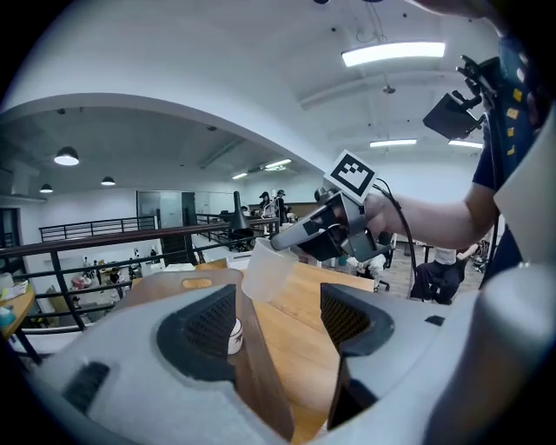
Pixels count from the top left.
1. How wide should I open the fingers to get around the cup seen at column 269, row 268? In cm, please. No need to be exact.
6 centimetres
